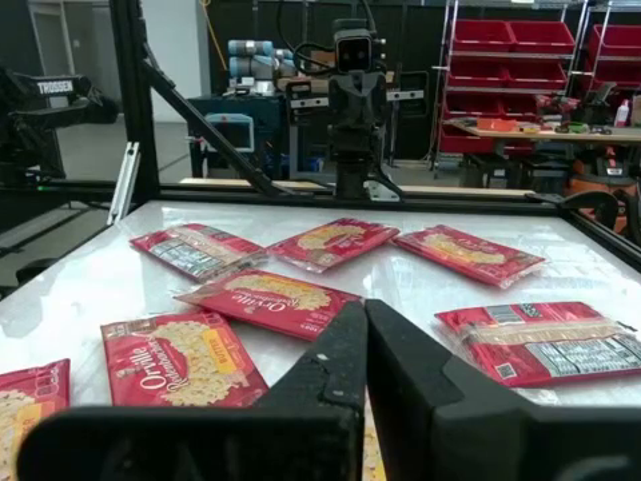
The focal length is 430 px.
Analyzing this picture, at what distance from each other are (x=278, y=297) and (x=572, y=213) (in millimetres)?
537

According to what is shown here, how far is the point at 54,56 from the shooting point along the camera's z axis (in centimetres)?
362.3

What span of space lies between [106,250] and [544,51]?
3.944 metres

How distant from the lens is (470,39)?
352.9cm

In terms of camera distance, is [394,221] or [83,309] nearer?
[83,309]

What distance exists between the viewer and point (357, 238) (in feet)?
1.877

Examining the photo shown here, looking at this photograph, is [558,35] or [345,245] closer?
[345,245]

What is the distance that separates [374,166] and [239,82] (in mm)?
2336

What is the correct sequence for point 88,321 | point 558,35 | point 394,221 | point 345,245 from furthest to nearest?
1. point 558,35
2. point 394,221
3. point 345,245
4. point 88,321

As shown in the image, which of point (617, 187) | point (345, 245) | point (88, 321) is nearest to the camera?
point (88, 321)

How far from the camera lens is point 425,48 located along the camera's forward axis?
11.679 ft

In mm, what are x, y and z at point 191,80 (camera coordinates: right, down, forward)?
(-1133, -1401, 3790)

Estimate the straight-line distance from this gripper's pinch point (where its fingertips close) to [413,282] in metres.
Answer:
0.394

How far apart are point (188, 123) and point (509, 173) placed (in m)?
2.471

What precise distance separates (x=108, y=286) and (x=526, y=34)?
3.997 metres

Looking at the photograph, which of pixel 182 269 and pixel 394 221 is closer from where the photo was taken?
pixel 182 269

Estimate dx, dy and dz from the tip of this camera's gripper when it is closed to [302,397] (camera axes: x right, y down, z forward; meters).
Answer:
(-0.012, 0.002, -0.049)

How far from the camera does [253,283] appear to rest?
0.446 m

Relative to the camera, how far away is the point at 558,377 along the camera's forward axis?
12.96 inches

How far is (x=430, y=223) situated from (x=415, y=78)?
0.220 meters

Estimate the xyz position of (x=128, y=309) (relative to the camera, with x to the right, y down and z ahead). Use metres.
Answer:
(-0.188, 0.068, 0.422)

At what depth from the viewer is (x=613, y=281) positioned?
19.88 inches

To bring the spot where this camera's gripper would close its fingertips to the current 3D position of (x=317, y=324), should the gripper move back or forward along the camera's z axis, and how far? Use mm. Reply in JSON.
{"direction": "forward", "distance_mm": 270}

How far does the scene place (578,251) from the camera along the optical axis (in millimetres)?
584

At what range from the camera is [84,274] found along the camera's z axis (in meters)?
0.485

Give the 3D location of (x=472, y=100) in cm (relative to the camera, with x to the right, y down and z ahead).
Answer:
(126.5, -116.5, 361.9)

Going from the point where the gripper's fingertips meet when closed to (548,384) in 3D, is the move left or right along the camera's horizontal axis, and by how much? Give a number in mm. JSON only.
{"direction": "right", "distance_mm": 164}
